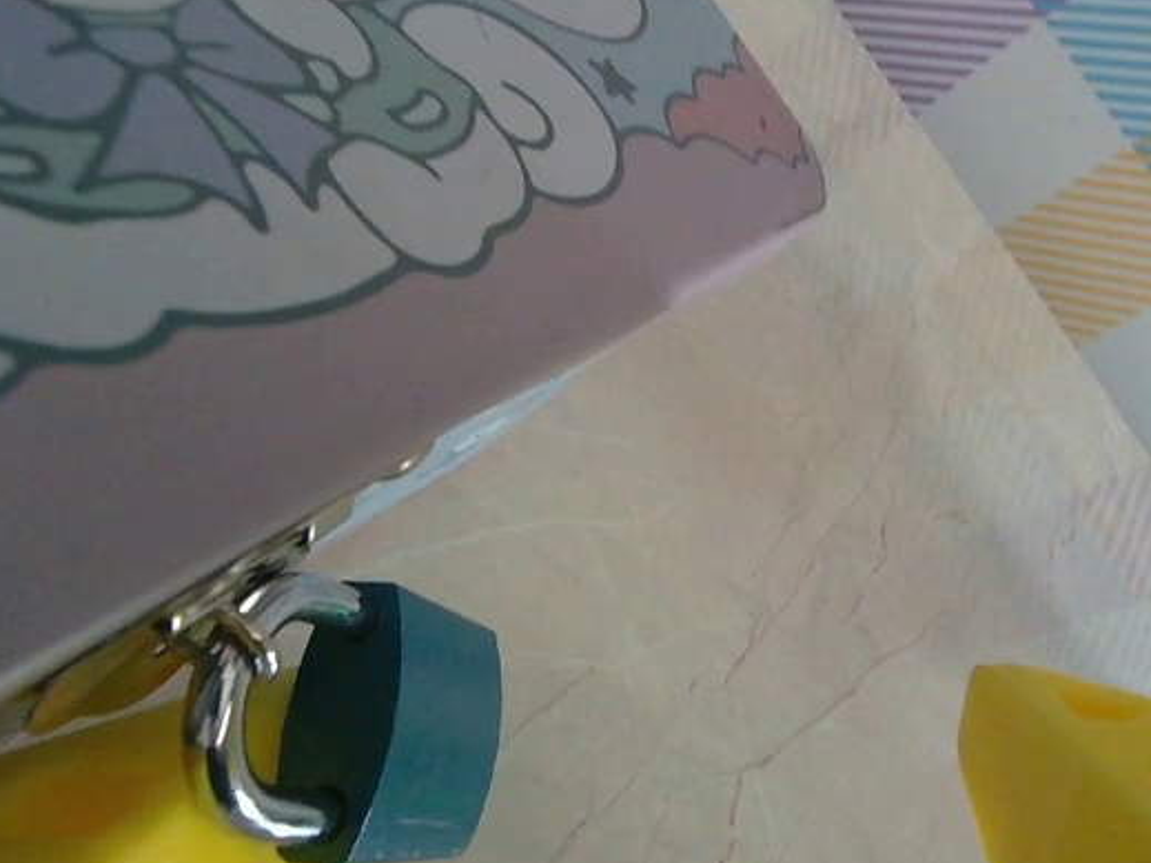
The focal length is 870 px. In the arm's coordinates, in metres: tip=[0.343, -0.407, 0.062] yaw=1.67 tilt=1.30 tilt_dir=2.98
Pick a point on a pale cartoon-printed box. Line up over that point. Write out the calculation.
Pale cartoon-printed box: pixel (282, 183)
Where the gripper would land: (437, 807)
Error right in the image ≈ -0.058 m
Error up in the image ≈ 0.008 m
Image right, in the arm's axes = (cos(yaw), sin(yaw)) = (cos(1.67), sin(1.67)) = (-0.099, 0.995)
Image up, in the arm's axes = (-sin(yaw), cos(yaw)) = (-0.995, -0.099)
Move = error right × image right + error up × image up = -0.058 × (-0.099, 0.995) + 0.008 × (-0.995, -0.099) = (-0.002, -0.059) m
Goal = tip + move = (0.343, -0.407) + (-0.002, -0.059) = (0.341, -0.466) m
Distance to move = √((-0.002)² + (-0.059)²) = 0.059 m
Already lined up (within 0.02 m)? 0.059 ≥ 0.02, so no
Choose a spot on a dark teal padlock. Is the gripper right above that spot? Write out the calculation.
Dark teal padlock: pixel (402, 719)
Where the gripper would land: (437, 807)
Error right in the image ≈ -0.028 m
Error up in the image ≈ -0.008 m (as if seen from straight overhead; perspective puts the point's pixel above the landing spot)
Image right, in the arm's axes = (cos(yaw), sin(yaw)) = (cos(1.67), sin(1.67)) = (-0.099, 0.995)
Image up, in the arm's axes = (-sin(yaw), cos(yaw)) = (-0.995, -0.099)
Move = error right × image right + error up × image up = -0.028 × (-0.099, 0.995) + (-0.008) × (-0.995, -0.099) = (0.011, -0.027) m
Goal = tip + move = (0.343, -0.407) + (0.011, -0.027) = (0.354, -0.434) m
Distance to move = √(0.011² + (-0.027)²) = 0.029 m
Lined up (within 0.02 m)? 0.029 ≥ 0.02, so no
